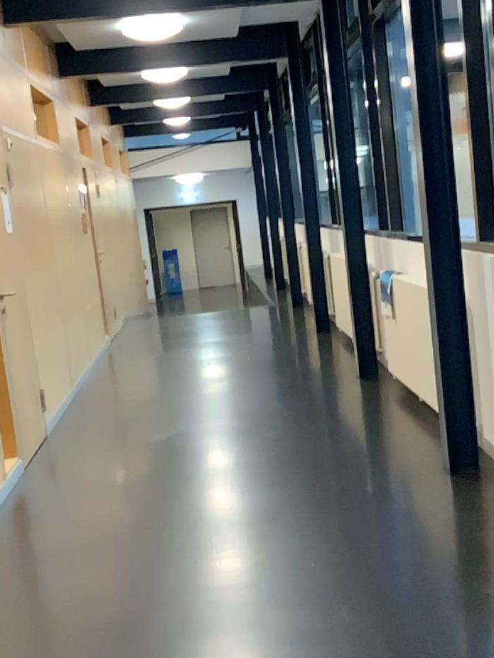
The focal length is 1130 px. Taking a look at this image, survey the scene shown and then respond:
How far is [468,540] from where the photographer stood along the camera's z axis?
176 inches

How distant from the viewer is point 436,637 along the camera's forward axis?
3553 millimetres

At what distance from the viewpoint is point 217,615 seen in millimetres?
3988

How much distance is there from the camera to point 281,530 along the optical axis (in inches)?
193
